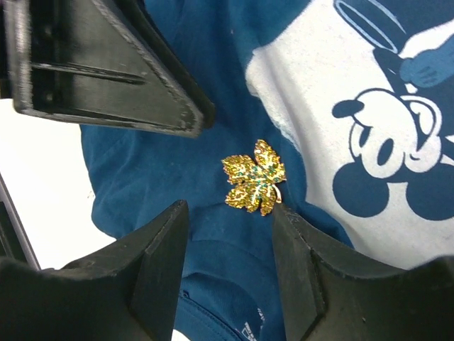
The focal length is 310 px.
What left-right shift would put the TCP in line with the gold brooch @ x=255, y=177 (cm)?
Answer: Right: 1.5 cm
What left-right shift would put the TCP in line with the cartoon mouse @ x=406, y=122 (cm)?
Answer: Right: 8.6 cm
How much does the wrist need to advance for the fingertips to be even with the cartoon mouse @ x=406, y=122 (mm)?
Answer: 30 mm
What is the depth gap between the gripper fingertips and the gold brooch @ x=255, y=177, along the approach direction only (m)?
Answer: 0.031 m
